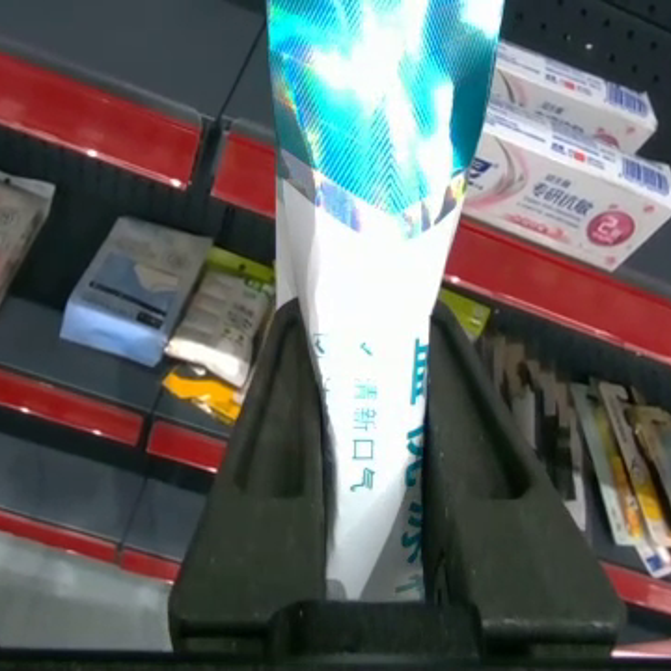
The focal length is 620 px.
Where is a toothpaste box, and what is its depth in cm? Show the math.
Location: (565, 192)
Opposite edges: (548, 246), (590, 140)
Size in pixels = sqrt((590 - 548)**2 + (246 - 140)**2) = 114 px
Physical size ~ 6.7 cm
Depth = focal length * physical size / size in pixels = 620 * 6.7 / 114 = 36.4 cm
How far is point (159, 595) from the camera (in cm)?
110.9
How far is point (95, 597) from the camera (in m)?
1.09
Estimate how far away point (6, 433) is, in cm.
108.4
